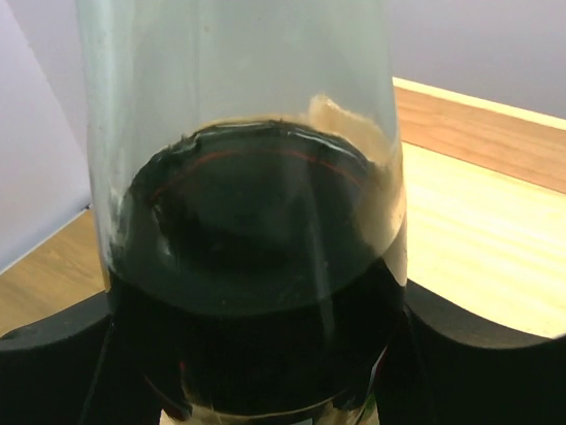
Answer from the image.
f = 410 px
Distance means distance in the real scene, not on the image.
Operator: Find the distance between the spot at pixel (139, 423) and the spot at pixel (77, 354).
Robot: roughly 40 mm
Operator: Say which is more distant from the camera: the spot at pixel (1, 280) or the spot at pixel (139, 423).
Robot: the spot at pixel (1, 280)
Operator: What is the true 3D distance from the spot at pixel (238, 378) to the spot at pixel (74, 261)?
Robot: roughly 889 mm
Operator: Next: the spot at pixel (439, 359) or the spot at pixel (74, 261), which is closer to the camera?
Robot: the spot at pixel (439, 359)
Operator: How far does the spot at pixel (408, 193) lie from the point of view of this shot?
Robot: roughly 316 mm
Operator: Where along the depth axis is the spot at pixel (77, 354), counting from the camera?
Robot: roughly 73 mm
